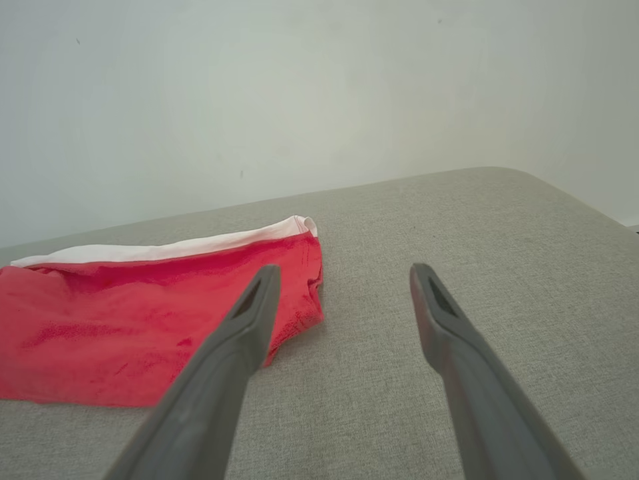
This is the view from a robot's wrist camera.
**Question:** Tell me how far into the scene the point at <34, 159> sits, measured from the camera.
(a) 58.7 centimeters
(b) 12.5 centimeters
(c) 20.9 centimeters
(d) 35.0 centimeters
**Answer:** a

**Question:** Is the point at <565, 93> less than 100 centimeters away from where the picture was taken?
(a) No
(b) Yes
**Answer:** b

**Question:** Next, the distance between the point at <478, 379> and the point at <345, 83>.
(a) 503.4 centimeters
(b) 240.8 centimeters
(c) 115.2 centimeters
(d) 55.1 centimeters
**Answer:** d

